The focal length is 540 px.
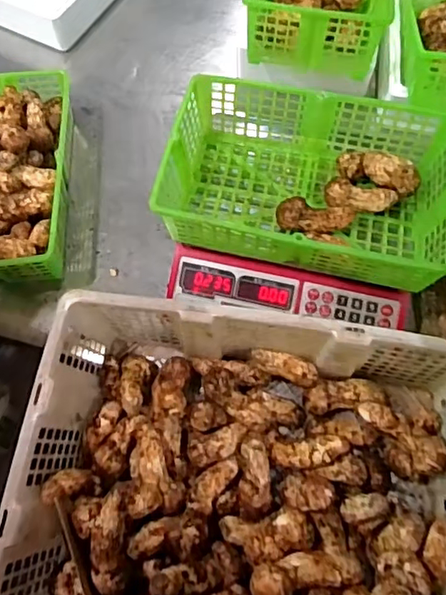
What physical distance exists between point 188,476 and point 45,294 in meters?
0.312

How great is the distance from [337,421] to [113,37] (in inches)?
31.19

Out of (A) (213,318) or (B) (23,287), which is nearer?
(A) (213,318)

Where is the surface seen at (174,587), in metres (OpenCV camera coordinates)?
(-0.048, 0.262, 0.562)

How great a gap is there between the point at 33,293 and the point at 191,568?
401 mm

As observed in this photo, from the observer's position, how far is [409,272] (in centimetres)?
63.1

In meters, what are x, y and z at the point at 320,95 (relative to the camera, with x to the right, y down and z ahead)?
(0.124, -0.258, 0.666)

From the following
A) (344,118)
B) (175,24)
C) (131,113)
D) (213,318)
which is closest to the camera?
(213,318)

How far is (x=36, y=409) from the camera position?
0.579 m

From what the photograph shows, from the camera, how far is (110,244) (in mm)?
810

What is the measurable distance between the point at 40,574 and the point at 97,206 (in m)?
0.486

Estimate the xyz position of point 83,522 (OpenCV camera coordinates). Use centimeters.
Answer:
(-14.3, 21.9, 58.6)

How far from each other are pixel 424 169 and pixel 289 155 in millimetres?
175

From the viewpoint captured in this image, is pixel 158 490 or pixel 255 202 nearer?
pixel 158 490

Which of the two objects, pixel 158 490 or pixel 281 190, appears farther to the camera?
pixel 281 190

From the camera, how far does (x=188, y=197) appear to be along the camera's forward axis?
707 mm

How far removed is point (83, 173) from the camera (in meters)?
0.868

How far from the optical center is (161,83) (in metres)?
0.928

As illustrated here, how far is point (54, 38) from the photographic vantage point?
0.911 meters

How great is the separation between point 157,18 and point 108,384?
2.367 ft

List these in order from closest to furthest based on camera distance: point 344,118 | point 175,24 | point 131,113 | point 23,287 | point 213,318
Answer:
point 213,318 < point 344,118 < point 23,287 < point 131,113 < point 175,24

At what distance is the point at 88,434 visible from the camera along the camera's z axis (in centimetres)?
66.3

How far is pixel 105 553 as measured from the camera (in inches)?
22.39
